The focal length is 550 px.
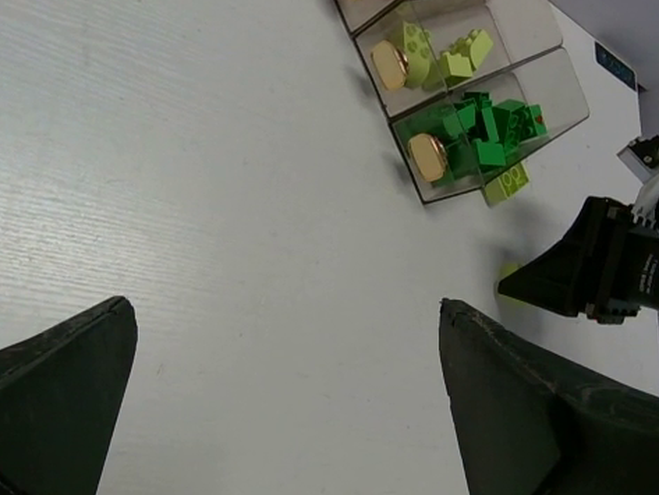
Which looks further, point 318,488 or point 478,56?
point 478,56

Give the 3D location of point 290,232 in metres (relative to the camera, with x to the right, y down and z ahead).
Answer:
(-0.028, -0.011, 0.396)

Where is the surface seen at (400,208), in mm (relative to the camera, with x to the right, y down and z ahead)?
(60, -33, 468)

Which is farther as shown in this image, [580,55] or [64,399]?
[580,55]

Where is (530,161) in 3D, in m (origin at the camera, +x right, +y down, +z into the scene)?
(0.217, -0.093, 0.601)

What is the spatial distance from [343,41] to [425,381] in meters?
0.29

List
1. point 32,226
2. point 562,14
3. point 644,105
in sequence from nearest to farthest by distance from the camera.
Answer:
point 32,226 → point 562,14 → point 644,105

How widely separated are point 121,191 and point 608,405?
30.4 centimetres

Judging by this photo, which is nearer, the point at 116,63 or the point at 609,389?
the point at 609,389

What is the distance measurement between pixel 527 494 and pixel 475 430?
0.03 meters

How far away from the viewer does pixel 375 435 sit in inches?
16.13

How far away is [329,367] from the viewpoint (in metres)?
0.40

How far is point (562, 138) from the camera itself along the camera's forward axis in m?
0.65

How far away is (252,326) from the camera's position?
1.194 ft

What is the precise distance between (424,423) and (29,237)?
0.32 m

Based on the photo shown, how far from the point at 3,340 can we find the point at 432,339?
31.9 centimetres

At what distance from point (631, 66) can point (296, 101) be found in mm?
620

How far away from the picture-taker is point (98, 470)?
0.12m

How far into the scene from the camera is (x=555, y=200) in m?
0.62

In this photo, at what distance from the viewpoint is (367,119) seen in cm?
46.3

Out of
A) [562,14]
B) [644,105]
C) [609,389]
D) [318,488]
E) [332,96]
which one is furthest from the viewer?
[644,105]

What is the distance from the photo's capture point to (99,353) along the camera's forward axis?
12.2 cm

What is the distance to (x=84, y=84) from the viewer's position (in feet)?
1.06
